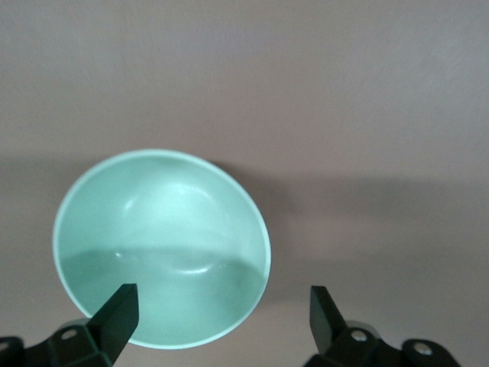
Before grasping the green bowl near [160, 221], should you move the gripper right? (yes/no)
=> no
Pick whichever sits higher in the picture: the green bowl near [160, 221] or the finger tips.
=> The green bowl near [160, 221] is higher in the picture.
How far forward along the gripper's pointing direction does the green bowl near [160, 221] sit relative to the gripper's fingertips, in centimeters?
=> Around 7.6 cm to go.
